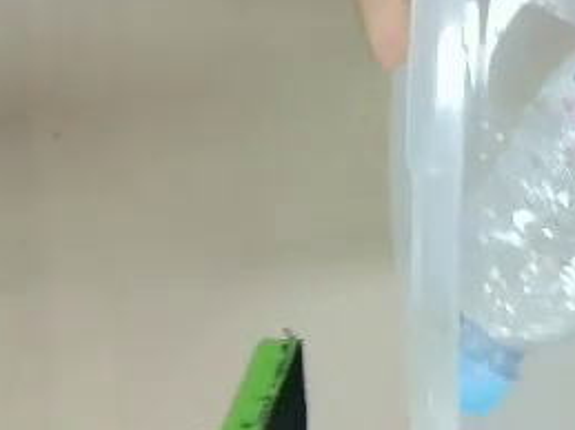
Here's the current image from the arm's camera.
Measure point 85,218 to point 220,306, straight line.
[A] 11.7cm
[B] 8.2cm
B
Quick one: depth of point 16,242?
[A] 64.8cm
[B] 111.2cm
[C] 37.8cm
C
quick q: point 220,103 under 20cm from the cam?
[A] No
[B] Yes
A
